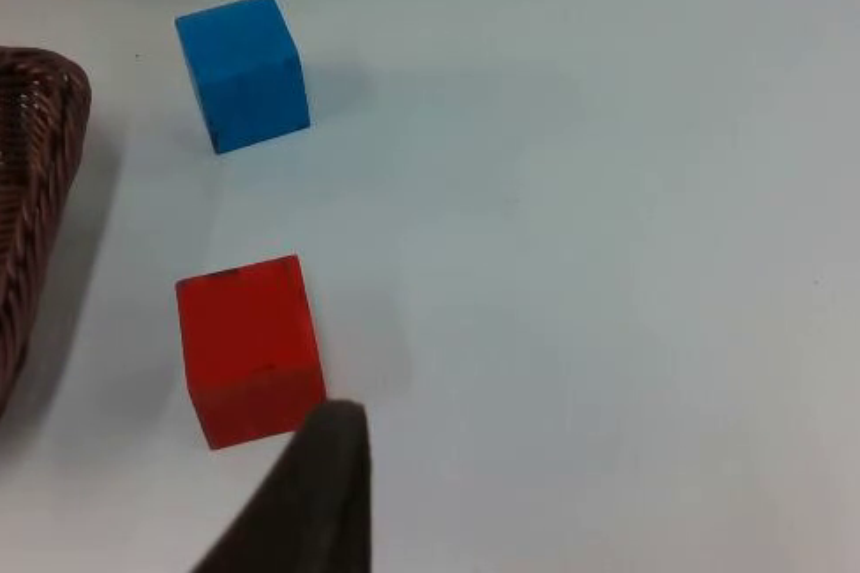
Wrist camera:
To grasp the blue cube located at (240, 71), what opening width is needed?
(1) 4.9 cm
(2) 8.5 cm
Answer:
1
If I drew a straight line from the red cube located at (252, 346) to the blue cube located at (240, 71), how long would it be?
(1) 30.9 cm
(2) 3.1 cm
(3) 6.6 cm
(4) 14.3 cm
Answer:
4
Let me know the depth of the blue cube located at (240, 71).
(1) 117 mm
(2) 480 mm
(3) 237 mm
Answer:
2
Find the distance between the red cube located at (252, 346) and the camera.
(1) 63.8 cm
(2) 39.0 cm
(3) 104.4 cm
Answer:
2
